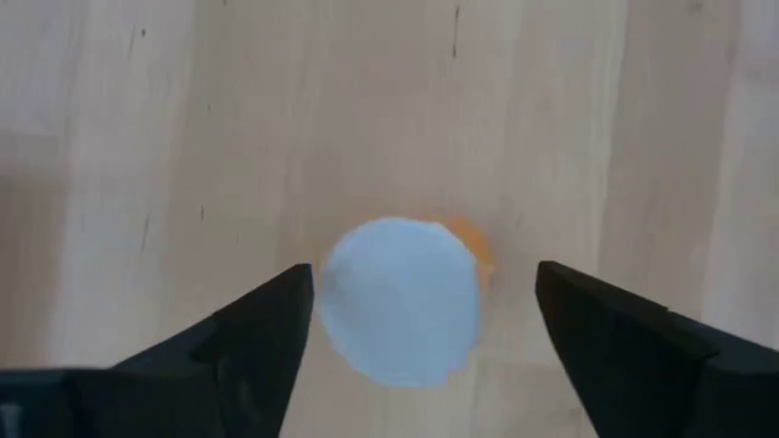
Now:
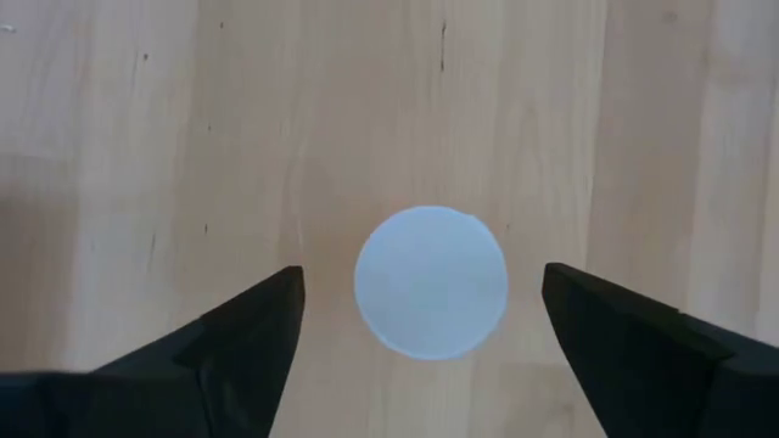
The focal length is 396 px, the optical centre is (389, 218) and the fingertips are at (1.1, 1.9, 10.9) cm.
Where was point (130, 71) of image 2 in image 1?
[127, 45]
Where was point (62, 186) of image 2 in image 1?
[52, 164]
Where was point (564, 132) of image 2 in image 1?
[579, 125]
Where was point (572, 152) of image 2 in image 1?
[587, 147]
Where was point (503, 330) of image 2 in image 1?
[508, 330]
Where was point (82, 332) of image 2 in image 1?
[68, 325]
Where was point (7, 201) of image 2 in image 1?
[7, 179]
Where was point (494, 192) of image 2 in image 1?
[504, 185]
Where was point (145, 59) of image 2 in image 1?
[143, 34]
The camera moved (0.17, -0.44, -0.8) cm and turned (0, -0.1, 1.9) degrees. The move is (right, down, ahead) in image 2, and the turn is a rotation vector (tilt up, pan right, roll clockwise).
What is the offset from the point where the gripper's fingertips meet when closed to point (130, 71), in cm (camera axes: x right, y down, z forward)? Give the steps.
Same point in image 1: (127, 45)
Lens distortion: small
Without the rotation = (127, 45) rotated by (0, 0.1, -1.9) degrees = (122, 54)
Parallax in y = 54 - 71 = -17 px
Pixels from centre = 54 - 218 = -164 px
Depth = (focal length * move down - pixels from centre * move ahead) / parallax = (396 * (-0.44) - (-164) * (-0.8)) / (-17) = (-174.24 - 131.2) / (-17) = -305.44 / (-17) = 18.0 cm
Right of the camera ~ -12.0 cm
Down from the camera ~ -6.7 cm
From the fingertips = (right, down, depth) - fingertips = (-12.0, -6.7, 18.0) - (1.1, 1.9, 10.9) = (-13.1, -8.6, 7.1) cm
Between the fingers? no
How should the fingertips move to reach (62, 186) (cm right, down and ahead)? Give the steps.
Same point in image 1: (52, 164)
Lens distortion: small
Without the rotation = (52, 164) rotated by (0, 0.1, -1.9) degrees = (52, 175)
Parallax in y = 175 - 186 = -11 px
Pixels from centre = 175 - 218 = -43 px
Depth = (focal length * move down - pixels from centre * move ahead) / parallax = (396 * (-0.44) - (-43) * (-0.8)) / (-11) = (-174.24 - 34.4) / (-11) = -208.64 / (-11) = 19.0 cm
Right of the camera ~ -15.9 cm
Down from the camera ~ -1.5 cm
From the fingertips = (right, down, depth) - fingertips = (-15.9, -1.5, 19.0) - (1.1, 1.9, 10.9) = (-17.0, -3.4, 8.1) cm
Between the fingers? no
